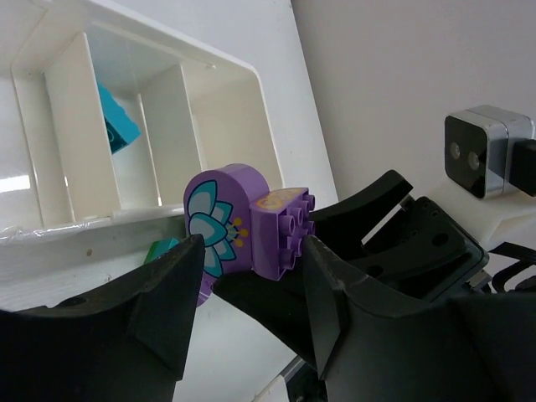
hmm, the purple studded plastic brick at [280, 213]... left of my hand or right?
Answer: right
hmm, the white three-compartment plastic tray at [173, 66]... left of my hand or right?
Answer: left
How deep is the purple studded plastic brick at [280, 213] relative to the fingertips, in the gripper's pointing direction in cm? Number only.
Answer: 1.0
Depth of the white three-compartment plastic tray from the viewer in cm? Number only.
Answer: 29.0
